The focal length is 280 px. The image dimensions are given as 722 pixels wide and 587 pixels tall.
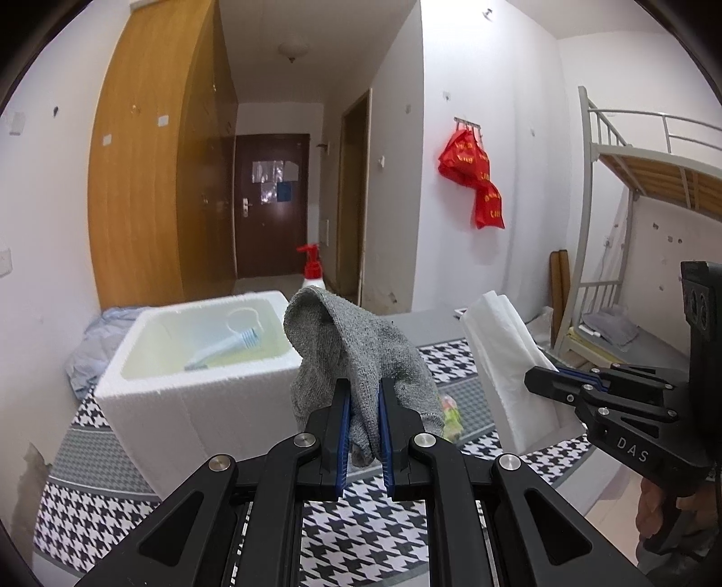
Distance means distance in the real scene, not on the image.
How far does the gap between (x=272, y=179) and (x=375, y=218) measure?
2.204m

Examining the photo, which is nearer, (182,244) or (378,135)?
(182,244)

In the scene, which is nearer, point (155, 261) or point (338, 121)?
point (155, 261)

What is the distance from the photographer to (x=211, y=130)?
1596 mm

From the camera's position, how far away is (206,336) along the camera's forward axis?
0.288 m

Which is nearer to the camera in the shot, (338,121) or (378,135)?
(378,135)

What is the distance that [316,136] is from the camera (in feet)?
10.778

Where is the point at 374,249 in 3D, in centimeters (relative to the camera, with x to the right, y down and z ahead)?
(8.3, -48.6, 205.0)

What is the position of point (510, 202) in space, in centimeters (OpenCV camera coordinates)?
(99.9, -75.7, 158.7)

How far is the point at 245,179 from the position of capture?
3.186m

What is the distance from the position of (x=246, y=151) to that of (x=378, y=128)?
2.307m

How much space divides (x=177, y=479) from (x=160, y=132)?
1518 mm

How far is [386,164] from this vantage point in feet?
5.559

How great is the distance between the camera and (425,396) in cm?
13.1

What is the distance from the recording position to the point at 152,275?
1.135 m

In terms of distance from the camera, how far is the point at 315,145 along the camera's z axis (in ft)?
10.927

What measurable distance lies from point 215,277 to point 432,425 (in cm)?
244.7

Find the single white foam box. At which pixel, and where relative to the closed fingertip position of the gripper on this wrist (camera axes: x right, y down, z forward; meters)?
[181, 406], offset (-0.119, 0.026, 0.016)
